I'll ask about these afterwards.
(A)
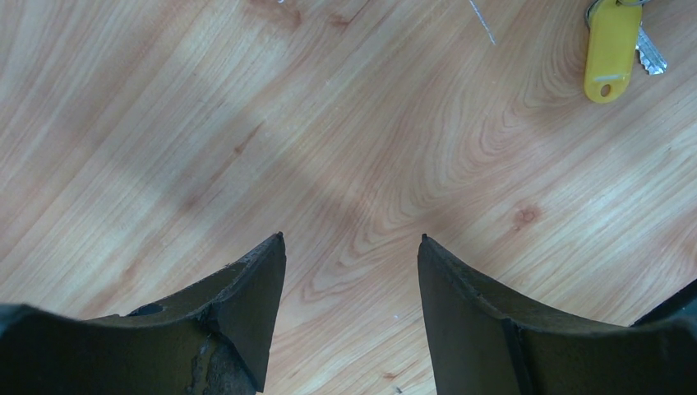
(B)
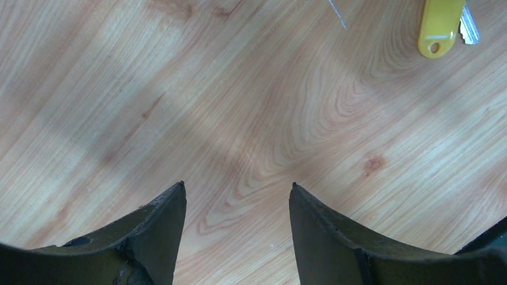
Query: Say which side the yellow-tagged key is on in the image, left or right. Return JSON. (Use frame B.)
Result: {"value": "right"}
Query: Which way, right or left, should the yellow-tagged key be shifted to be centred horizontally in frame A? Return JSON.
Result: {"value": "left"}
